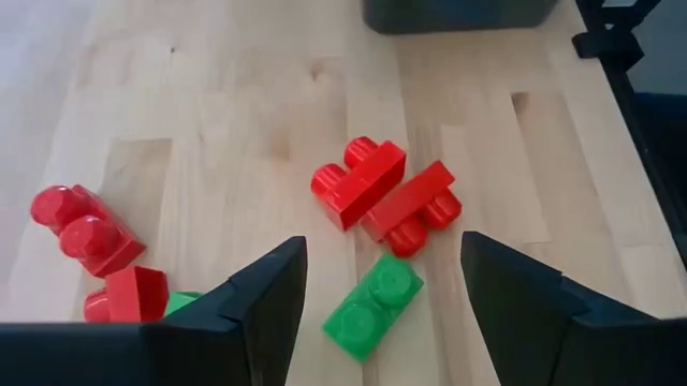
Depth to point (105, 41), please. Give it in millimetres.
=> 311
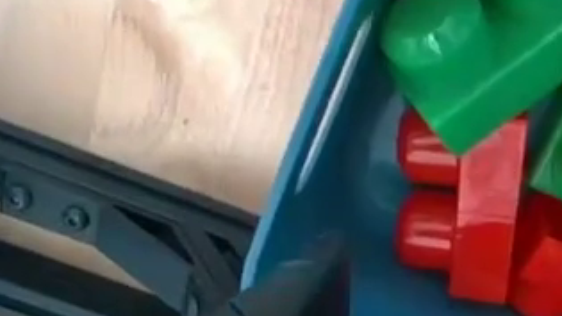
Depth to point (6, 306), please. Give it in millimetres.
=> 254
